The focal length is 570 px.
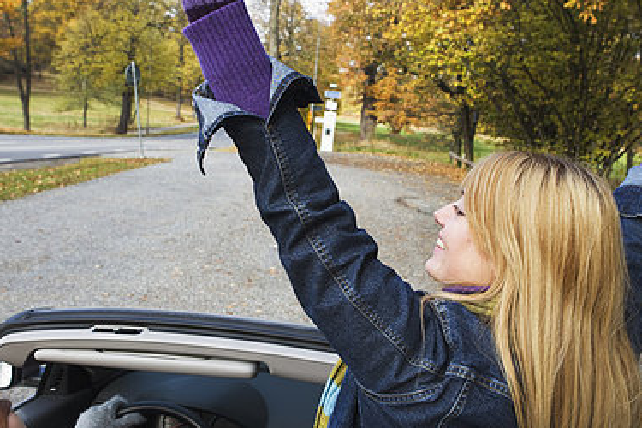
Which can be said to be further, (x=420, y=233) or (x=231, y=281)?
(x=420, y=233)

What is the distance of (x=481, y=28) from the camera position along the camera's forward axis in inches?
427

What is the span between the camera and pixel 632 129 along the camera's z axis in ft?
42.3

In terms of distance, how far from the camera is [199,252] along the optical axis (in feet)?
26.3

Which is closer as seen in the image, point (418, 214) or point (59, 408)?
point (59, 408)

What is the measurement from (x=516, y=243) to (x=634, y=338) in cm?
63

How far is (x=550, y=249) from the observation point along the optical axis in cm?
110

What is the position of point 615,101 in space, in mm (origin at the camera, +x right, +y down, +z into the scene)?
(6433, -2457, 12451)

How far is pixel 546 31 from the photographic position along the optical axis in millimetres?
12498

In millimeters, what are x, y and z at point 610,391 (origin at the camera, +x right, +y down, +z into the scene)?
(561, 342, 1122)

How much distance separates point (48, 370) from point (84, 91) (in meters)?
36.1

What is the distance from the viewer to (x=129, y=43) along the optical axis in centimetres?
3195

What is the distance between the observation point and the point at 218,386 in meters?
2.20

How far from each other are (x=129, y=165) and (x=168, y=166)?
3.60 ft

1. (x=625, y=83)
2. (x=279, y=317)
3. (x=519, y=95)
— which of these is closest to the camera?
(x=279, y=317)

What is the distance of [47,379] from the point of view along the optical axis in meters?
2.11

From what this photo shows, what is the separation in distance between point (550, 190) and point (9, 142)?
24.1 meters

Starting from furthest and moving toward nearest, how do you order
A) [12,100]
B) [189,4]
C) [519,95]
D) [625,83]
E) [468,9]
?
[12,100] > [519,95] > [625,83] > [468,9] > [189,4]

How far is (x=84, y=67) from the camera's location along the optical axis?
32418 millimetres

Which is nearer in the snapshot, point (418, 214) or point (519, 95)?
point (418, 214)

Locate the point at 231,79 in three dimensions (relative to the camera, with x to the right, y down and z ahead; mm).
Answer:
(-164, -249, 1048)

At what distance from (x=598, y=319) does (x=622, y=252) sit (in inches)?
5.7

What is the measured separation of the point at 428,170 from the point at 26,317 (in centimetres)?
2070
